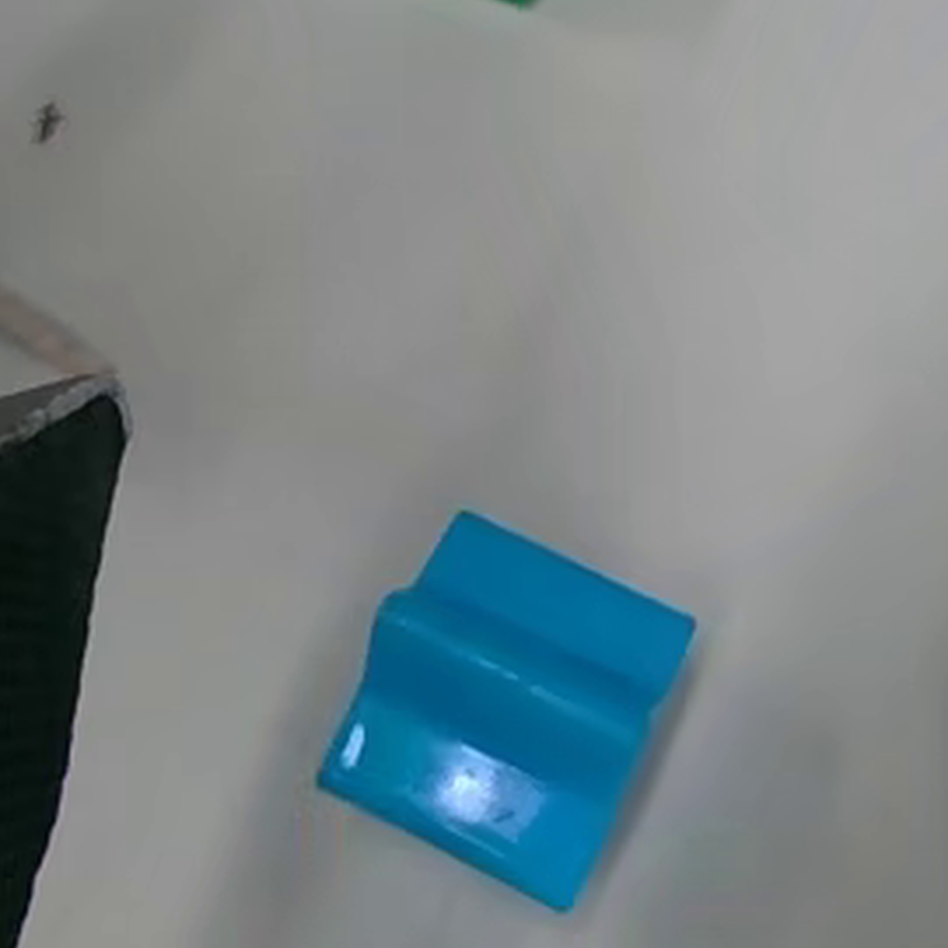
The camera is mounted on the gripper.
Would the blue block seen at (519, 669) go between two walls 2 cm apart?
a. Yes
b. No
b
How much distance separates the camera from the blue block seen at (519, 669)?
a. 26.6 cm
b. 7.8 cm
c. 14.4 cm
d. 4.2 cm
c
